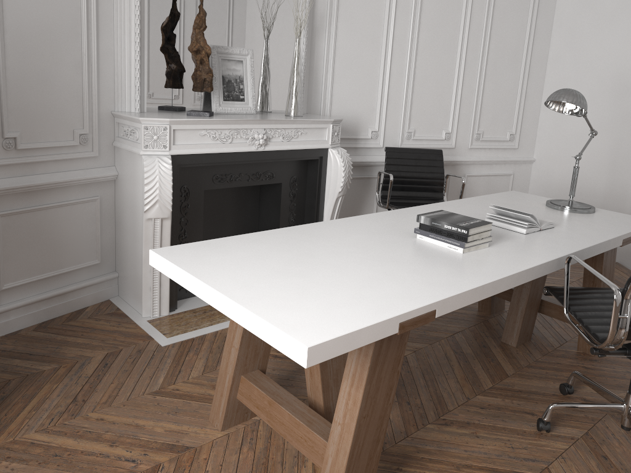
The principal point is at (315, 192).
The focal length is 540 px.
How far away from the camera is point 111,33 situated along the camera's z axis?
309cm

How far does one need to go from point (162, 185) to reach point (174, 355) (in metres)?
0.88

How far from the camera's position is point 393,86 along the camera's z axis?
4446 millimetres

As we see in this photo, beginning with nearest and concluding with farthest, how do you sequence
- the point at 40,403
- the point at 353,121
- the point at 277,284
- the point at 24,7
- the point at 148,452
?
the point at 277,284, the point at 148,452, the point at 40,403, the point at 24,7, the point at 353,121

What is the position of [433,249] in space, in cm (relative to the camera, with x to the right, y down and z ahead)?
(49, 23, 225)

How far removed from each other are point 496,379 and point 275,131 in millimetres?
1915

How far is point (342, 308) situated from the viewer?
5.26 ft

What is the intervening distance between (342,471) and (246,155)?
205 centimetres

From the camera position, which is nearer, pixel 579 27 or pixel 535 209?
pixel 535 209

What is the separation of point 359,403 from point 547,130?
4.24m

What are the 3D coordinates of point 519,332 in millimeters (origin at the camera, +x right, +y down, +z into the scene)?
(1149, 791, 3062)

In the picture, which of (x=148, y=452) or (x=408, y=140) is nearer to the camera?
(x=148, y=452)

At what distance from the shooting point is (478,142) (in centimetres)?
497

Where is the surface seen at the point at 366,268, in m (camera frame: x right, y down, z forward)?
(0.19, 0.27, 1.96)

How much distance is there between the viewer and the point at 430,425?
7.58ft

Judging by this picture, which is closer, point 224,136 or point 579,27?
point 224,136

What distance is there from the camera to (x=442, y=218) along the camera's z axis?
233 cm

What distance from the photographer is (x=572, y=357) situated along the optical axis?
2996 millimetres

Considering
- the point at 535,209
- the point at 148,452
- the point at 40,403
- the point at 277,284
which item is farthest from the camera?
the point at 535,209

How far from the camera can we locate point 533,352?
3.02m

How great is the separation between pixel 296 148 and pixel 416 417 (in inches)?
72.9

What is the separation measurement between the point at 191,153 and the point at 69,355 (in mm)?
1213

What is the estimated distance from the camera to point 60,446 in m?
2.03
